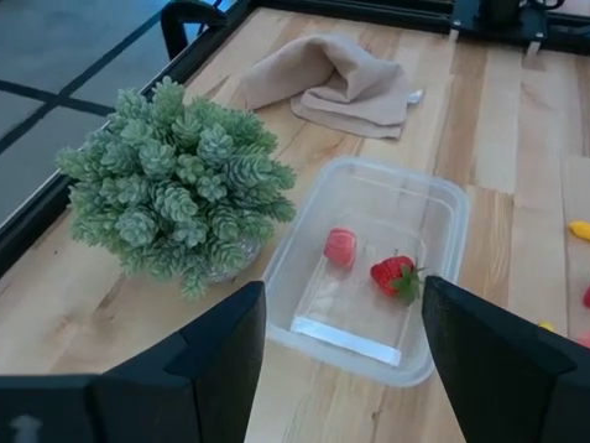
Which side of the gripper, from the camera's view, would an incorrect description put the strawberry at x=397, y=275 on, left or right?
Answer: left
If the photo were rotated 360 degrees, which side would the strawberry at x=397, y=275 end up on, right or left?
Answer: right
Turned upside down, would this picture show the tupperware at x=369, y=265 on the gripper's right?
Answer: no
